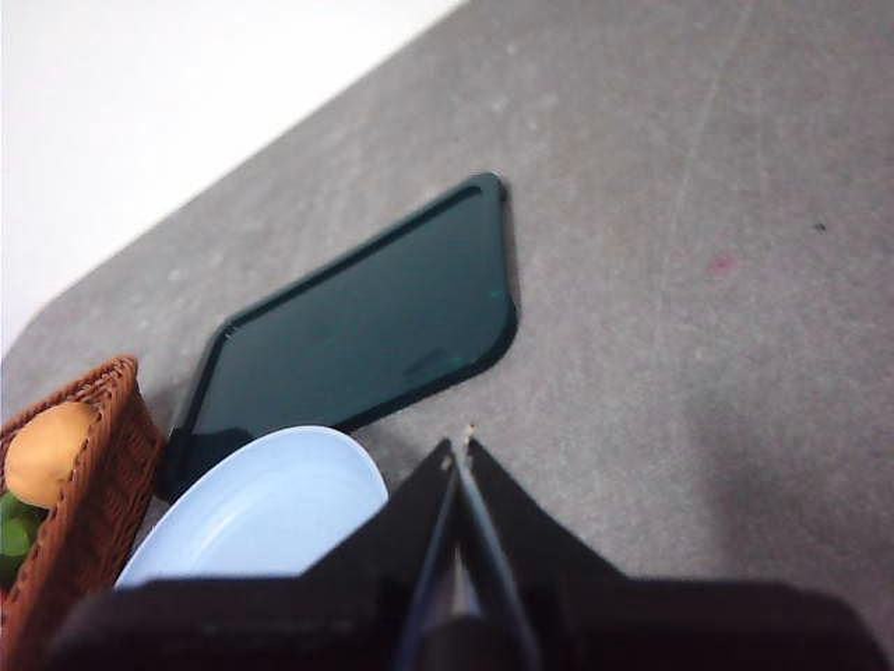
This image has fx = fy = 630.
Which way must you shift to be aligned with the plate at (287, 496): left or right?
left
How far does the hand need to go straight ahead to be even with the wicker basket at (85, 537)?
about 185 mm
Which direction, left or right, aligns the end effector with the wicker basket at (85, 537)?
left
If I want the jaws centered on the wicker basket at (85, 537) vertically in the wrist view, how far up or down do I go?
down by 163 mm
What distance along the pointing axis separates the jaws from the plate at (287, 496)?
about 165 mm
